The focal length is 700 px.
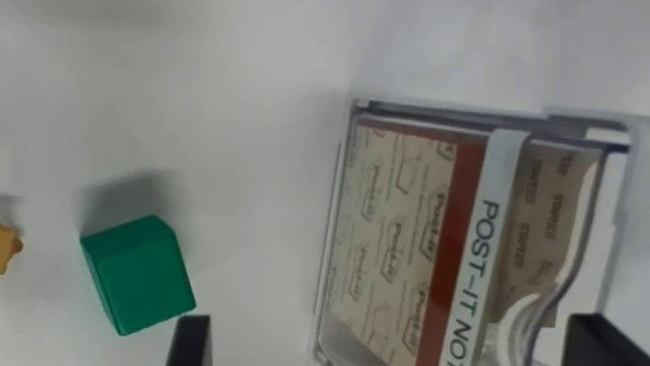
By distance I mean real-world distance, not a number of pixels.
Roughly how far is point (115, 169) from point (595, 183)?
16.0cm

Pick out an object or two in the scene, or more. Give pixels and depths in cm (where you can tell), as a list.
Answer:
- green block (140, 276): 23.3 cm
- clear drawer (399, 245)

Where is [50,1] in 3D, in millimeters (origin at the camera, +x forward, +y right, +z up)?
(230, -91, 60)

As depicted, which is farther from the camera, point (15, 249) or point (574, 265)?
point (15, 249)

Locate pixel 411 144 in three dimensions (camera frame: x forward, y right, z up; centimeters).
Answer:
(23.8, 2.8, 1.3)

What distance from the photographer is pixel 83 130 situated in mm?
242

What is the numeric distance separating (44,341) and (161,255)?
61 mm

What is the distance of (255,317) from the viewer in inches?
11.37

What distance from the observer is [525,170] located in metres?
0.19

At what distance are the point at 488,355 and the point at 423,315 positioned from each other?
0.03m

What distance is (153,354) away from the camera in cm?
27.0

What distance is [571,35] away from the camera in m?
0.34

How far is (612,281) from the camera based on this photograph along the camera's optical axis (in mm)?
171

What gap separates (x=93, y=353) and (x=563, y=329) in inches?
6.76

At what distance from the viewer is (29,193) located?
23.7 centimetres

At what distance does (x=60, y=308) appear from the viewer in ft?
0.82

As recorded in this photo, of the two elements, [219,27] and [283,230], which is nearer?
[219,27]

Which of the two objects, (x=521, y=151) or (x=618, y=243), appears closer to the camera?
(x=618, y=243)
